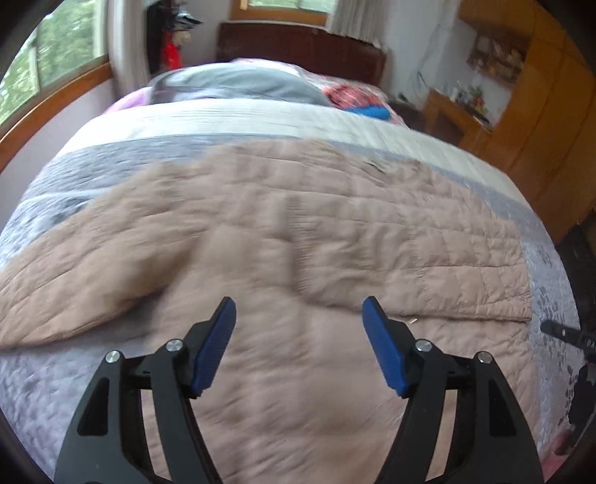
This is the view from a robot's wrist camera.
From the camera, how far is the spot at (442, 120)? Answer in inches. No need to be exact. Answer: The depth is 79 inches.
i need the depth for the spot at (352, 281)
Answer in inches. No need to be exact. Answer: Looks like 9 inches.
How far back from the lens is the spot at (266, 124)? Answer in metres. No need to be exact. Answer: 0.40 metres, roughly.
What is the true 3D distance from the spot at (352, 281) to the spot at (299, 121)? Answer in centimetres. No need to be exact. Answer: About 36 centimetres.
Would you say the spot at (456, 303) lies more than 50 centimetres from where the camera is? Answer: No
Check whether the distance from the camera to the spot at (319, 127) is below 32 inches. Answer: Yes
